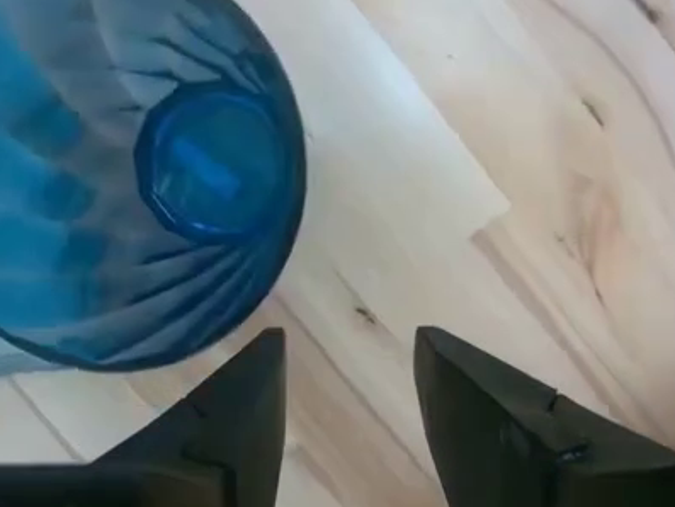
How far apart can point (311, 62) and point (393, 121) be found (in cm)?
4.0

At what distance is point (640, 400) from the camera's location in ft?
0.772

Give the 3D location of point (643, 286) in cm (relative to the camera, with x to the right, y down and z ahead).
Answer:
(12.1, 1.3, 22.8)

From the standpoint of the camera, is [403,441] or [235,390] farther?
[403,441]

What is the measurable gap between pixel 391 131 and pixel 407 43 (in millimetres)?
34

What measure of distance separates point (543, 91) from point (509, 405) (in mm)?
175

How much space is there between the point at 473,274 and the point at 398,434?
0.251 feet

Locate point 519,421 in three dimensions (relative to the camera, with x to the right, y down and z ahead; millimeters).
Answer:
(22, 20, 68)

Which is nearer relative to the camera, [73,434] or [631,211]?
[631,211]

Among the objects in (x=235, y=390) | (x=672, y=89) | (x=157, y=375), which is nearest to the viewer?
(x=235, y=390)

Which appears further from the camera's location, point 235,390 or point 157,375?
point 157,375

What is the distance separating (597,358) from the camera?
233 millimetres

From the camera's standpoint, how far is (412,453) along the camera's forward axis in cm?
24.2

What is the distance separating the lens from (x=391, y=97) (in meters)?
0.218

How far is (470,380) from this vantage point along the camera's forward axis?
0.080 metres

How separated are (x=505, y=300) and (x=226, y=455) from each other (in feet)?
0.620

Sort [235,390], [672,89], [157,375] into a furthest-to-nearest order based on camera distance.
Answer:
[157,375]
[672,89]
[235,390]

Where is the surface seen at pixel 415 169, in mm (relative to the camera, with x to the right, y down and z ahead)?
(31, -34, 223)

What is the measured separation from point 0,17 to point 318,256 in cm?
14.4

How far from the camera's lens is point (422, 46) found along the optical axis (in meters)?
0.215

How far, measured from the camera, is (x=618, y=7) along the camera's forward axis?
0.211 m

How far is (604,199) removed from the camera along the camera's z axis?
0.223 m

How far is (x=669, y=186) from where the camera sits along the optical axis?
221 mm
